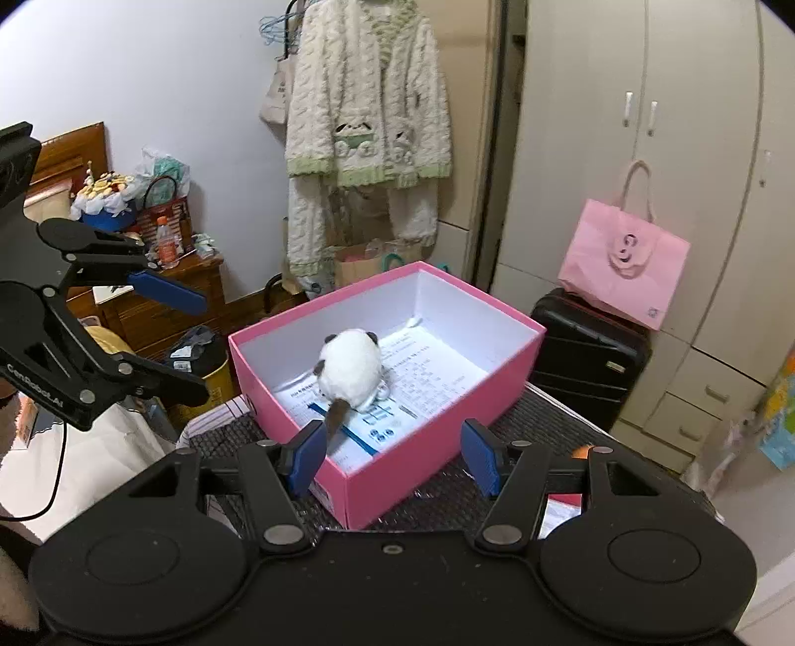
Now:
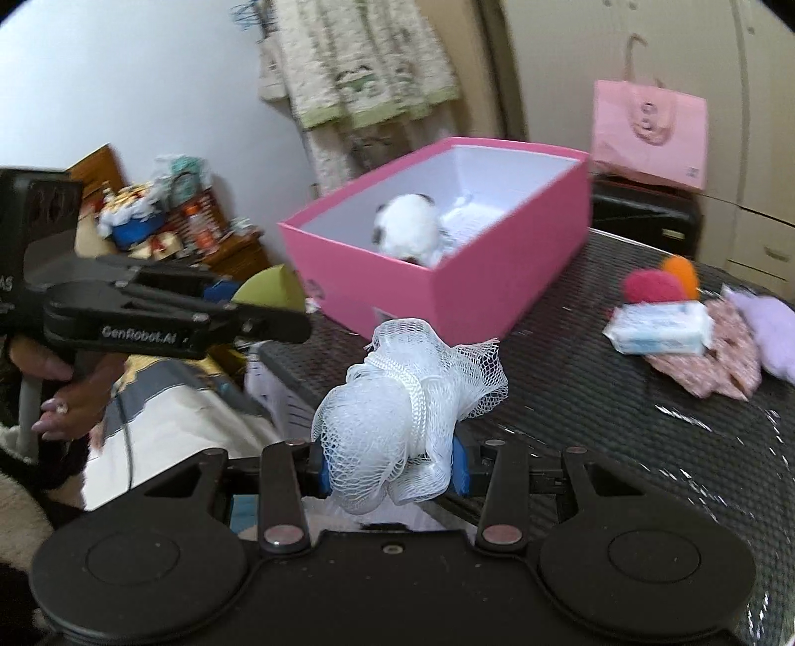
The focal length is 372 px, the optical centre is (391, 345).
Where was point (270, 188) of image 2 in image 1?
[243, 210]
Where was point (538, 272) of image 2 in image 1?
[456, 443]
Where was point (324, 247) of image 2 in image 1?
[264, 391]
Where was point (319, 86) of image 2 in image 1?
[316, 135]
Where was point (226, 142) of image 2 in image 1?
[215, 153]
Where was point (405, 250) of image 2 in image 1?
[340, 391]
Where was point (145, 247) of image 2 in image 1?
hidden
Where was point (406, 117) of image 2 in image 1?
[391, 183]
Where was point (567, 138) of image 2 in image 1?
[541, 245]
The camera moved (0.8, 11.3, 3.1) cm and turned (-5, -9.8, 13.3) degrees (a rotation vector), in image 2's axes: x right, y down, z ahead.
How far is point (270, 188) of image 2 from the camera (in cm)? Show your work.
In image 1: (243, 210)
Lens distortion: too large to triangulate
Depth ~ 149.0 cm
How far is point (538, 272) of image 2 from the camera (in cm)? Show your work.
In image 1: (456, 443)
Lens distortion: too large to triangulate
Depth ~ 32.4 cm
